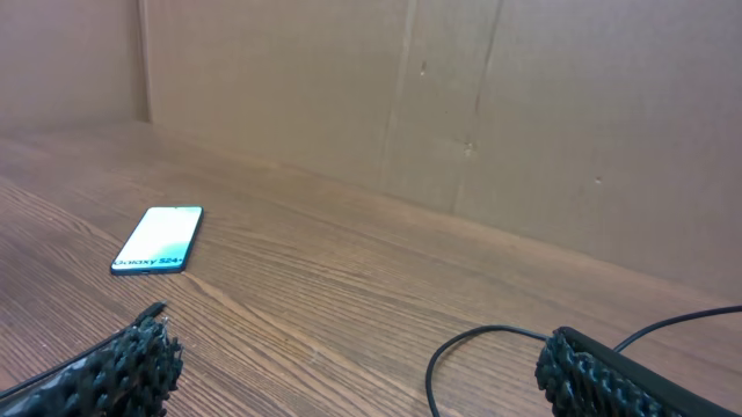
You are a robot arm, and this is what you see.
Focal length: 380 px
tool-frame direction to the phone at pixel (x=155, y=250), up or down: down
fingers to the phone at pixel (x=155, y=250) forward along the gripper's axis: 0.304m
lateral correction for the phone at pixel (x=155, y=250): 0.251m to the left
